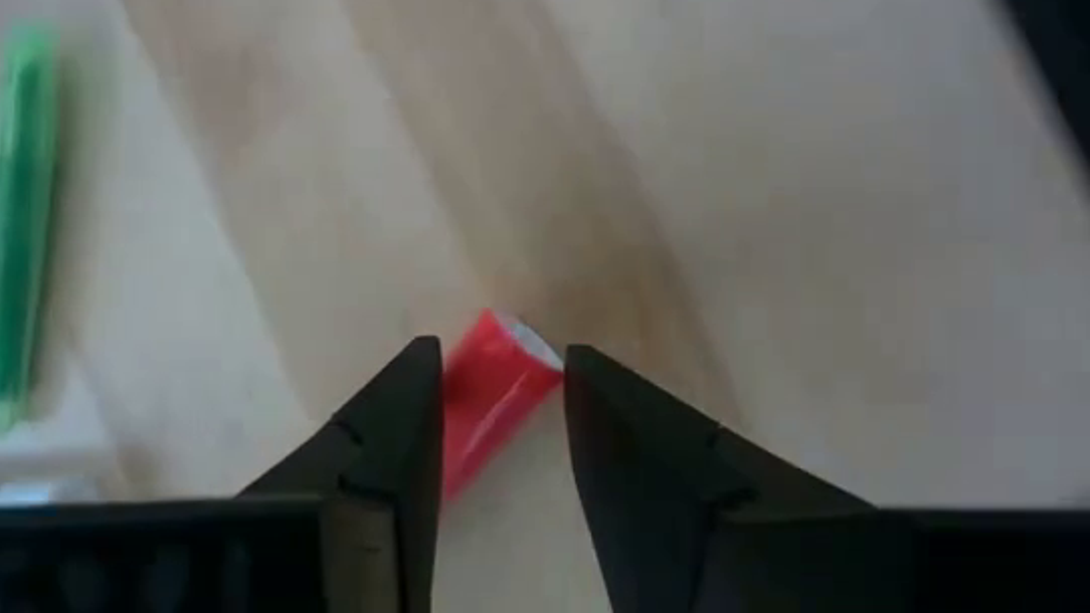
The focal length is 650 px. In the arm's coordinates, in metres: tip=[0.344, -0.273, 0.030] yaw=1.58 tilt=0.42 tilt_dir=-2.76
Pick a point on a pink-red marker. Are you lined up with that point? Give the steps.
Pink-red marker: pixel (483, 400)
Where the gripper would land: (516, 363)
Gap right in the image ≈ -0.006 m
Gap up in the image ≈ -0.007 m
Image right, in the arm's axes = (cos(yaw), sin(yaw)) = (cos(1.58), sin(1.58)) = (-0.009, 1.000)
Image up, in the arm's axes = (-sin(yaw), cos(yaw)) = (-1.000, -0.009)
Move = gap right × image right + gap up × image up = -0.006 × (-0.009, 1.000) + (-0.007) × (-1.000, -0.009) = (0.007, -0.006) m
Goal = tip + move = (0.344, -0.273) + (0.007, -0.006) = (0.351, -0.279) m
Distance to move = √(0.007² + (-0.006)²) = 0.009 m
Lined up (within 0.02 m)? 0.009 < 0.02, so yes
